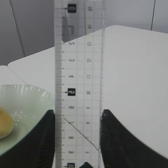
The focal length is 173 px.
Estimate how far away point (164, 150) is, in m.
0.283
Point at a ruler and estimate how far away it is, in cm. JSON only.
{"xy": [78, 81], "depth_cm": 10.5}
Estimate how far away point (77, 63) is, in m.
0.104
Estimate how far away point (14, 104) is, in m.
0.390
